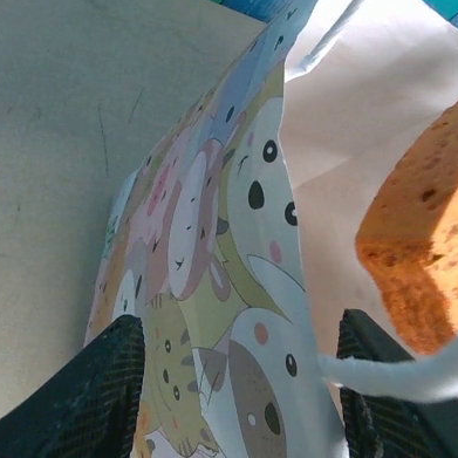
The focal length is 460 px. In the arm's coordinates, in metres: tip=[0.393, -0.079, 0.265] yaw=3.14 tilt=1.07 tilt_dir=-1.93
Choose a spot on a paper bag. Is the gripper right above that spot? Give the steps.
Paper bag: at (204, 259)
Where the gripper would land: (26, 393)
Offset right in the image ≈ 0.006 m
Offset up in the image ≈ 0.025 m
Image right, in the arm's axes = (cos(yaw), sin(yaw)) = (cos(3.14), sin(3.14)) = (-1.000, 0.002)
Image up, in the arm's axes = (-sin(yaw), cos(yaw)) = (-0.002, -1.000)
Move = offset right * image right + offset up * image up = 0.006 * (-1.000, 0.002) + 0.025 * (-0.002, -1.000) = (-0.006, -0.025) m
Target = tip + move = (0.393, -0.079) + (-0.006, -0.025) = (0.387, -0.104) m
Distance to move = sqrt((-0.006)^2 + (-0.025)^2) = 0.026 m
Lined up (within 0.02 m)? 0.026 >= 0.02, so no
